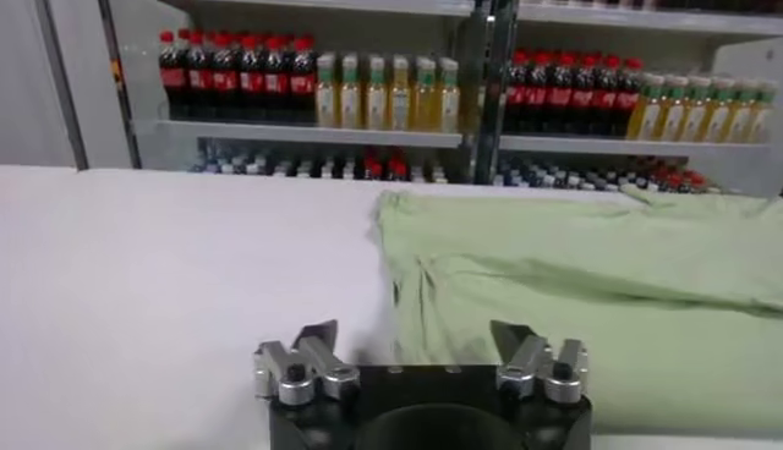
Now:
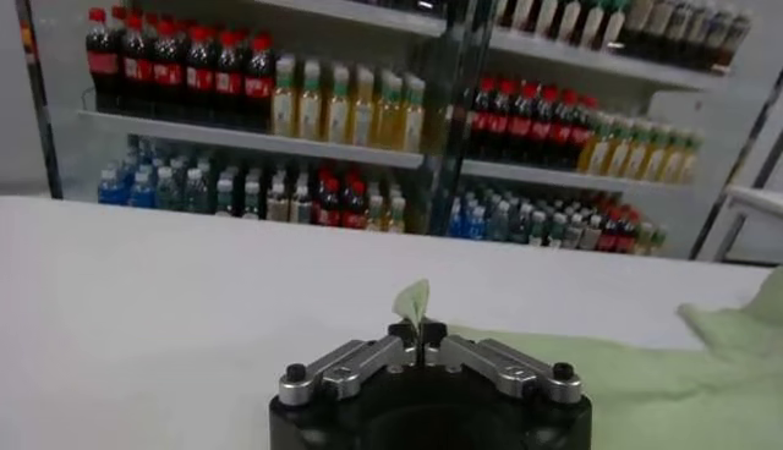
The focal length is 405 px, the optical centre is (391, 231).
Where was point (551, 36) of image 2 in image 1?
[587, 1]
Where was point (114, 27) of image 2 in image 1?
[180, 45]
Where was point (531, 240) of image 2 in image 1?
hidden
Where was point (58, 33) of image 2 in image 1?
[137, 56]
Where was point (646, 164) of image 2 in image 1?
[707, 124]
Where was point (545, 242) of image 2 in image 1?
hidden
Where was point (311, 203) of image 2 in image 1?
hidden
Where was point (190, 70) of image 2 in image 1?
[243, 75]
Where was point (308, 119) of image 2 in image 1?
[349, 109]
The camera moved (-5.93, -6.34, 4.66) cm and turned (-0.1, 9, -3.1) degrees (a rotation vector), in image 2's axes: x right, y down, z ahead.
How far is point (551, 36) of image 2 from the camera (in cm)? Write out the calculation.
Match in image 1: (587, 1)
Lens distortion: small
Without the rotation = (587, 1) rotated by (0.1, -9, 3.1) degrees = (525, 23)
Disparity in x = 525 - 551 = -26 px
Pixels from centre = 525 - 391 = 134 px
Depth = (focal length × move right - pixels from centre × move ahead) / disparity = (405 × (-5.93) - 134 × 4.66) / (-26) = (-2401.65 - 624.44) / (-26) = -3026.09 / (-26) = 116.4 cm
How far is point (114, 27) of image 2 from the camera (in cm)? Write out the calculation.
Match in image 1: (180, 45)
Lens distortion: small
Without the rotation = (180, 45) rotated by (0.1, -9, 3.1) degrees = (103, 11)
Disparity in y = 11 - 27 = -16 px
Pixels from centre = 11 - 231 = -220 px
Depth = (focal length × move down - pixels from centre × move ahead) / disparity = (405 × (-6.34) - (-220) × 4.66) / (-16) = (-2567.7 - (-1025.2)) / (-16) = -1542.5 / (-16) = 96.4 cm
